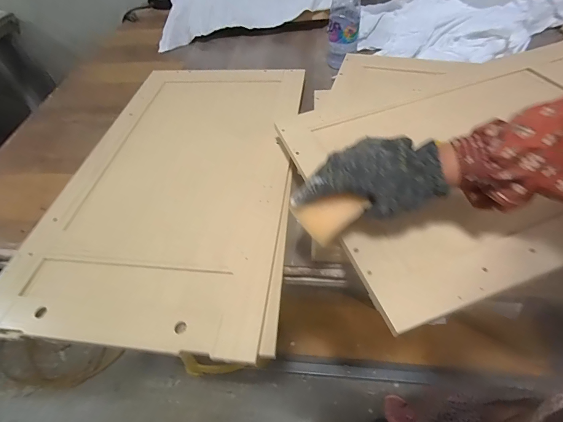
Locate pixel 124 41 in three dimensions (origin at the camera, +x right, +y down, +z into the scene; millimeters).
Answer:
(-498, -537, 983)

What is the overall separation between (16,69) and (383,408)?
212.9cm

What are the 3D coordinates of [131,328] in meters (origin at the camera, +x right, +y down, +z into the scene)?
(-0.181, 0.143, 0.359)

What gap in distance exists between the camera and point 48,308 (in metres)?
0.385

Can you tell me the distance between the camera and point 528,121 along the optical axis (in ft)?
0.861

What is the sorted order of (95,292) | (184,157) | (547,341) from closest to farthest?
(95,292) → (184,157) → (547,341)

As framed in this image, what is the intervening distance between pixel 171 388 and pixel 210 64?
1.088 m

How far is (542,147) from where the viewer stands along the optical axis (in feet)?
0.822

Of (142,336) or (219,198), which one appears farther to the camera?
(219,198)

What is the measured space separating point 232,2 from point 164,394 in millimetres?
1271

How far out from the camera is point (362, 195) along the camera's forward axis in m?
0.308

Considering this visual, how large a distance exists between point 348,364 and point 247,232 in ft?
2.928

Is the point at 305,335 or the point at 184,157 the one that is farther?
the point at 305,335

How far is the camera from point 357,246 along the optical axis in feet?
1.168

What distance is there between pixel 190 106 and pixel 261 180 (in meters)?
0.284

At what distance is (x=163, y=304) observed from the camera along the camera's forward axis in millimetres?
380

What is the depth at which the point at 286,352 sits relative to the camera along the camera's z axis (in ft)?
3.626

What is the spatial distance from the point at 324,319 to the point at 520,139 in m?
1.076

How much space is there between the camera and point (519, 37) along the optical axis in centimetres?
66.8

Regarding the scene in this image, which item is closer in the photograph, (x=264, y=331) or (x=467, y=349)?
(x=264, y=331)

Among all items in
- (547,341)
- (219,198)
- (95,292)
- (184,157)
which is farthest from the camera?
(547,341)

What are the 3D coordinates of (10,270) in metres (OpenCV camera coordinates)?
(-0.387, 0.087, 0.430)

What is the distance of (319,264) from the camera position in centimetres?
43.4
